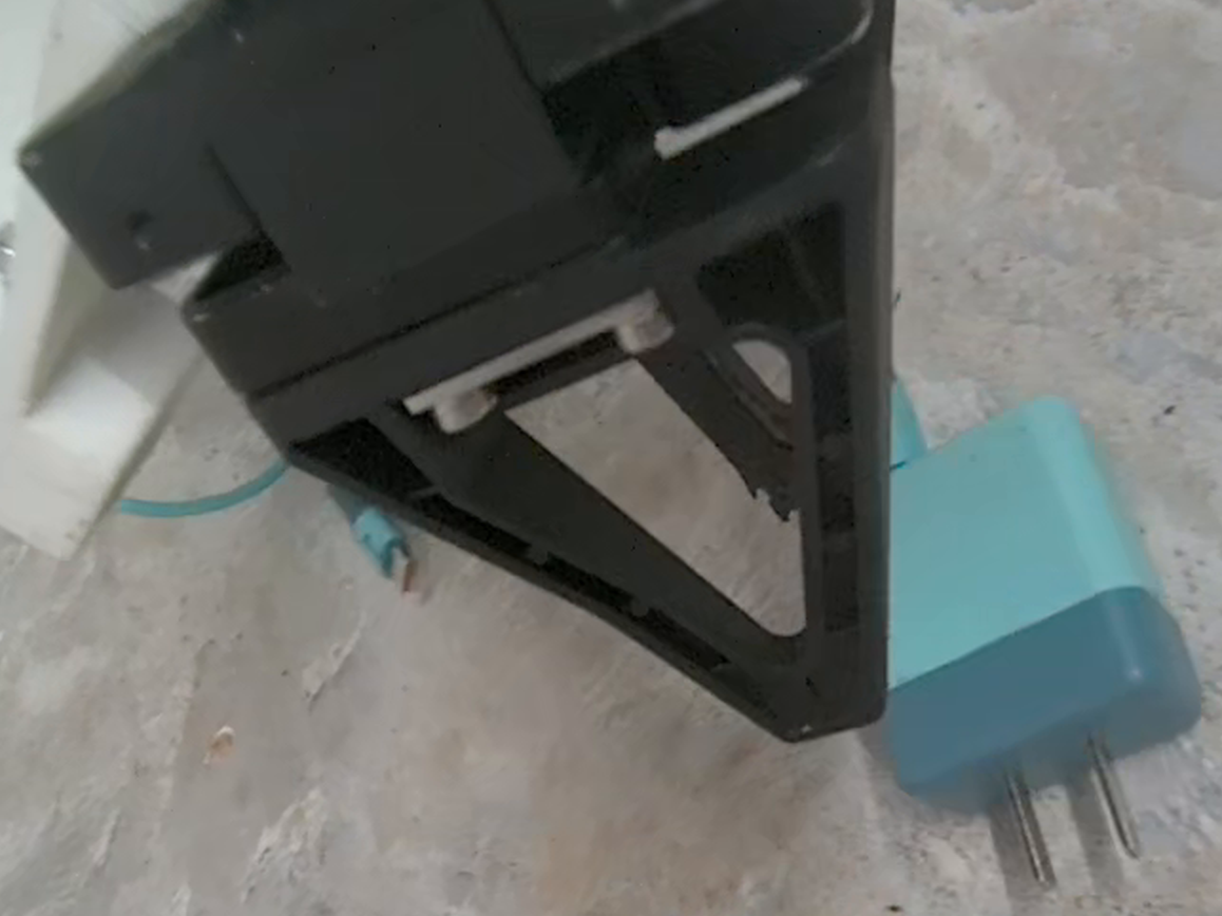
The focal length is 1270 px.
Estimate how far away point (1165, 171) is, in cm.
20.6
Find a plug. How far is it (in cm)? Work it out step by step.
Position in the image: (1038, 643)
Edges: (1039, 878), (1050, 398)
Apparent size = √((1050 - 1039)² + (878 - 398)²) = 480 px
True size ≈ 6.8 cm
Distance = focal length × true size / apparent size = 1270 × 6.8 / 480 = 18.0 cm
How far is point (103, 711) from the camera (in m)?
0.357
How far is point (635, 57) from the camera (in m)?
0.108
